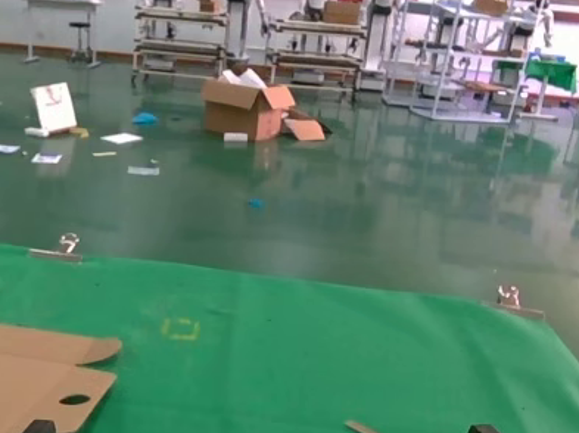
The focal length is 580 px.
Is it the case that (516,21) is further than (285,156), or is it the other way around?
(516,21)

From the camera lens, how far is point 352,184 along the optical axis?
3137mm

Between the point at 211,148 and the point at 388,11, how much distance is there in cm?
192.5

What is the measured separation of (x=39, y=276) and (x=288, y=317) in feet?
1.013

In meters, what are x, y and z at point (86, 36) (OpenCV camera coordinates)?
(-1.852, -1.648, 5.036)

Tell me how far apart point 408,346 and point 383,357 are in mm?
40

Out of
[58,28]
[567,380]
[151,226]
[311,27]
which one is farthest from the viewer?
[58,28]

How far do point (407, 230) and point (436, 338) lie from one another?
1.990 metres

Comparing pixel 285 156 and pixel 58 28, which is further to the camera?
pixel 58 28

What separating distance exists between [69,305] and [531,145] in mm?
4049

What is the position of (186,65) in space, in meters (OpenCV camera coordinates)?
(-0.896, -1.313, 4.907)

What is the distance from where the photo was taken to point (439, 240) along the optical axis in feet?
8.408

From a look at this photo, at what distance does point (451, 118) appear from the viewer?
176.32 inches

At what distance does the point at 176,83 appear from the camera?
495.1cm

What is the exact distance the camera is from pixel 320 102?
4.774m

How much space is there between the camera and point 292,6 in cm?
463.9

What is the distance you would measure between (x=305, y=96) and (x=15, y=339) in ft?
14.732

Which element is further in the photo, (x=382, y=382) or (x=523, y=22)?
(x=523, y=22)

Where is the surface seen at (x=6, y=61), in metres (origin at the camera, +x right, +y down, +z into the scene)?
(-2.728, -1.501, 5.250)

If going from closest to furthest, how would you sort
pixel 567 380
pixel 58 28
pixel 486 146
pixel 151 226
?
pixel 567 380 → pixel 151 226 → pixel 486 146 → pixel 58 28

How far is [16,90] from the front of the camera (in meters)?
4.355

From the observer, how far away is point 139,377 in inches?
21.09

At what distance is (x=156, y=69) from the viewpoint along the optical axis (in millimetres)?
4809
